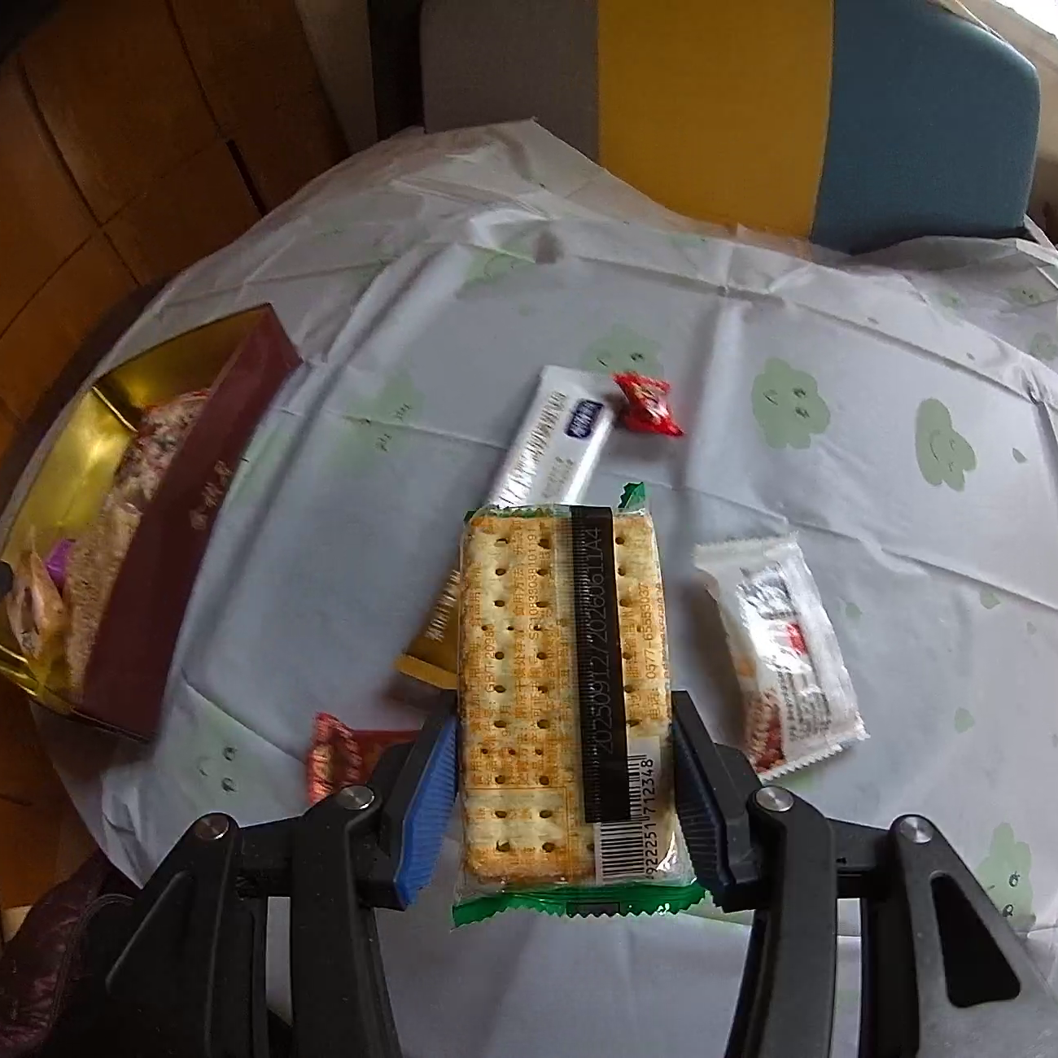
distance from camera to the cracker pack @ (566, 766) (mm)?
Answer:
97 mm or so.
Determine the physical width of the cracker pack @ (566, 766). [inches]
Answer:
Close to 1.7 in.
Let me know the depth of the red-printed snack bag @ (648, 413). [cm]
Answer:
It's about 22.1 cm away.
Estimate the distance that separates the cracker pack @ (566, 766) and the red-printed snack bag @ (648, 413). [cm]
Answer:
It's about 17.1 cm.
